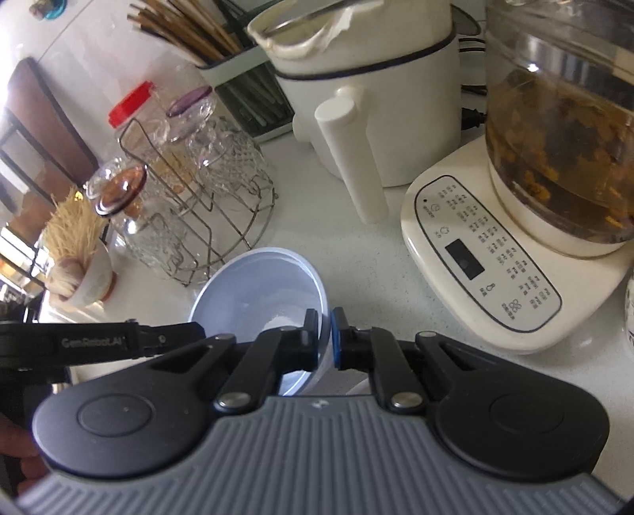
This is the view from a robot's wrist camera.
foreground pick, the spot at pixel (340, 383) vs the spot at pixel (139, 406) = spot at pixel (139, 406)
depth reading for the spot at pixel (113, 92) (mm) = 358
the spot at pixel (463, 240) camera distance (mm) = 189
